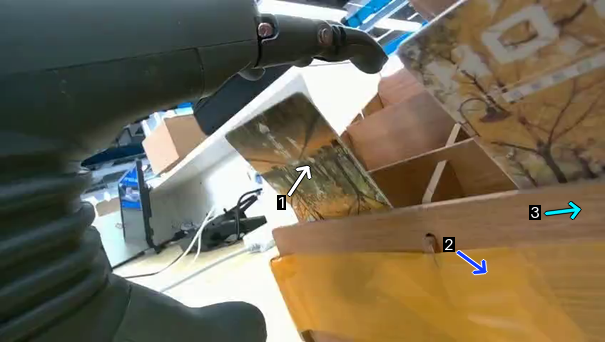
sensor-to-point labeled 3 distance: 0.066 m.
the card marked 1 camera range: 0.115 m.
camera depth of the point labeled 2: 0.084 m.
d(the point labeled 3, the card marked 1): 0.078 m.
